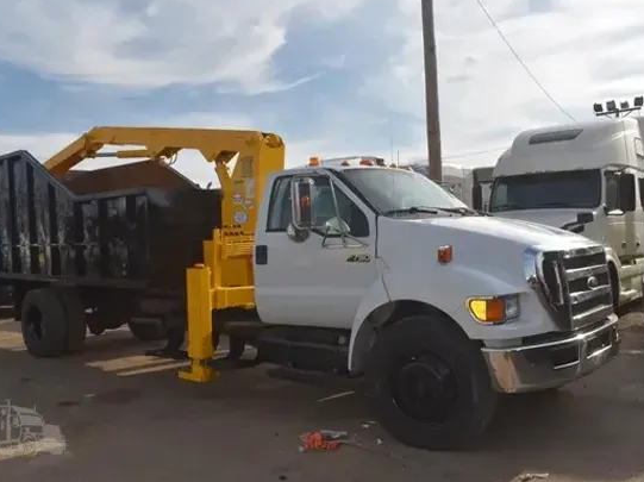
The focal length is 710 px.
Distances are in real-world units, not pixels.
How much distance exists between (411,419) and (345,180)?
205 cm

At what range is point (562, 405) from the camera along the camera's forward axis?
641cm

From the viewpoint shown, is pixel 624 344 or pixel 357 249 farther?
pixel 624 344

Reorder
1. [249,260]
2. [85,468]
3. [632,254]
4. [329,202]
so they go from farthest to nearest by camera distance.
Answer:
[632,254], [249,260], [329,202], [85,468]

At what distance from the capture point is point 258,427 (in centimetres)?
602

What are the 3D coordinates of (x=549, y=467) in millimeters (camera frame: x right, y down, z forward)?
(1575, 1567, 4946)

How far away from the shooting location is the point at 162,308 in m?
7.86

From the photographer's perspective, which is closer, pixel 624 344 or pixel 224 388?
pixel 224 388

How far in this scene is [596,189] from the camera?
34.4 feet

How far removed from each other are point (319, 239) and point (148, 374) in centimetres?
343

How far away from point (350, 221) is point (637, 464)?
2.77m

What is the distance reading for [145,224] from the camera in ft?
24.5

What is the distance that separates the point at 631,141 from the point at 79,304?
348 inches

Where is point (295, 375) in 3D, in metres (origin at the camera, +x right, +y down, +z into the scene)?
(-0.23, 1.16, 6.15)

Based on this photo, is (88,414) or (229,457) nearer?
(229,457)

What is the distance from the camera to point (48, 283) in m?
9.53

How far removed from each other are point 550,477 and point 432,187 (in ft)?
9.44

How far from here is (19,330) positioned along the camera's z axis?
1220cm

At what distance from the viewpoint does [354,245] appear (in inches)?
230

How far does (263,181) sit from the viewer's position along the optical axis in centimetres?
742

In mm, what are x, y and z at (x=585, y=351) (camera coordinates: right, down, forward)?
(1947, 819, 5275)

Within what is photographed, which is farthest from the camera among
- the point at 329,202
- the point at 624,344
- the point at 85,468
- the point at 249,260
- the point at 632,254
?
the point at 632,254

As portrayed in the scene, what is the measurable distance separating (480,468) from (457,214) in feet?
6.97
